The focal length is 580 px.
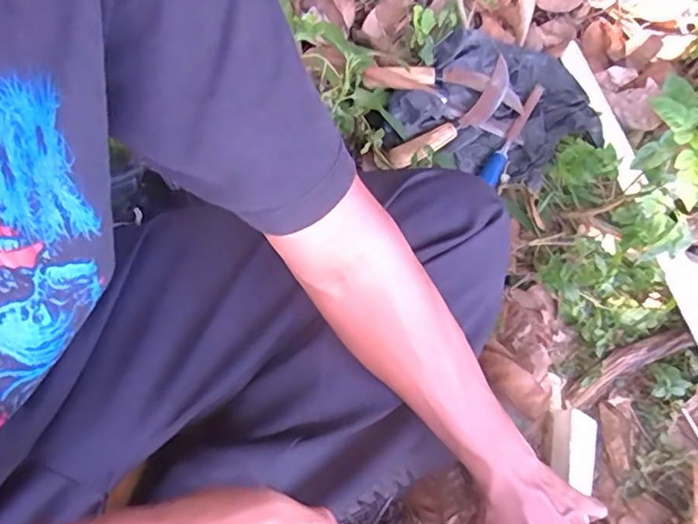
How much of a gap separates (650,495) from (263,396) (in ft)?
1.359

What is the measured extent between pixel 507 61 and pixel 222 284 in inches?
19.39

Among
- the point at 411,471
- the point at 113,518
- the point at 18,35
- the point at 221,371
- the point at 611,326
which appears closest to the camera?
the point at 18,35

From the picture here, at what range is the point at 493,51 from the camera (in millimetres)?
728

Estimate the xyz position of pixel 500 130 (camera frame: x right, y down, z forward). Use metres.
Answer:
(0.191, -0.166, 0.719)

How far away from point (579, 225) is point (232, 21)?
54.4cm

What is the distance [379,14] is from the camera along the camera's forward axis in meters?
0.769

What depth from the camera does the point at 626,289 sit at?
67.9cm

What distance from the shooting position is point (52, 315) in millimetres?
312

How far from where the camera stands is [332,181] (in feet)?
1.081

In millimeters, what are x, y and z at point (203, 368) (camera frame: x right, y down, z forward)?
(-112, 81, 447)

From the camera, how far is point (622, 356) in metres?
0.643

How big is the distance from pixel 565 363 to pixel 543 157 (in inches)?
10.08

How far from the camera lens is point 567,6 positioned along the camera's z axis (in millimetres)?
815

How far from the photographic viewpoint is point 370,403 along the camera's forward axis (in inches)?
17.68

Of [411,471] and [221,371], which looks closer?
[221,371]

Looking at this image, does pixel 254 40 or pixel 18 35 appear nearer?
pixel 18 35

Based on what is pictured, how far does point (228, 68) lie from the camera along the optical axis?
27.8 cm

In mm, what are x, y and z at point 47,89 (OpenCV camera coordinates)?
(-132, -76, 251)

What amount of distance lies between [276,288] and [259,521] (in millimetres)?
221

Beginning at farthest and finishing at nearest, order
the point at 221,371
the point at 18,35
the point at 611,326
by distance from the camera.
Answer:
1. the point at 611,326
2. the point at 221,371
3. the point at 18,35

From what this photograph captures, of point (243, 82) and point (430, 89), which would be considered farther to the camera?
point (430, 89)

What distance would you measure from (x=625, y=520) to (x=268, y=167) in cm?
51.3
